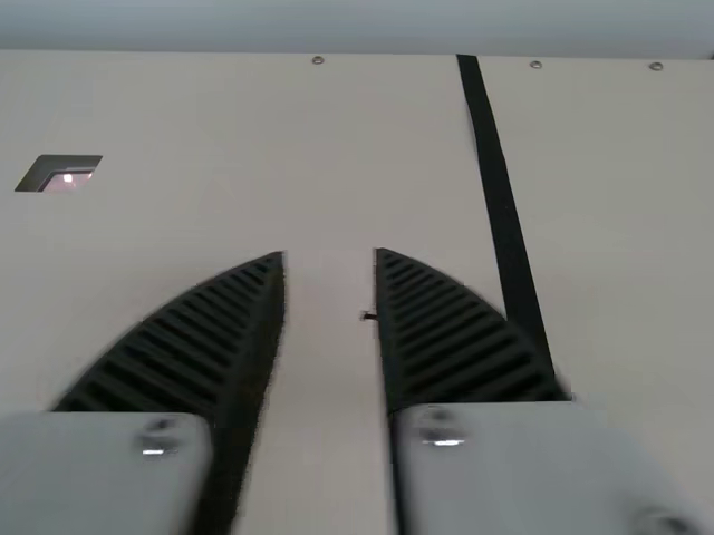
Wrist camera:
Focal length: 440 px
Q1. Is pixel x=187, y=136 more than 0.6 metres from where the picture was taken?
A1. no

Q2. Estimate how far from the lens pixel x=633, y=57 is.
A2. 0.555 metres

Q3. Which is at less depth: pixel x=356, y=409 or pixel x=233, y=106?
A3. pixel x=356, y=409

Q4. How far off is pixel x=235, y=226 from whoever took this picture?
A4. 0.360 metres

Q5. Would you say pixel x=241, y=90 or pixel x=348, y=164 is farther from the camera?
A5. pixel x=241, y=90

